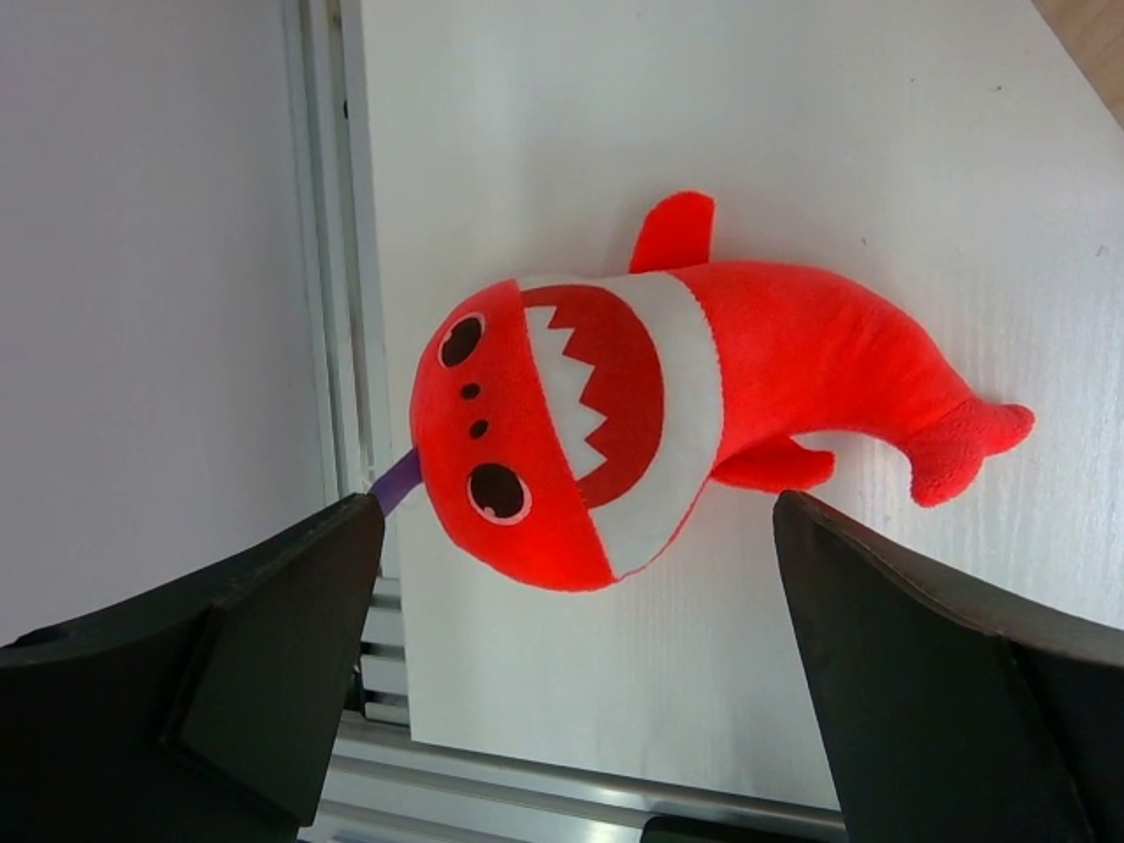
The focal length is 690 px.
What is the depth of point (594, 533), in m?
0.230
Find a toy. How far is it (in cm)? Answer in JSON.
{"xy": [580, 404], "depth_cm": 21.8}
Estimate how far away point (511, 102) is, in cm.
30.6
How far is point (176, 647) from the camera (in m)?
0.077
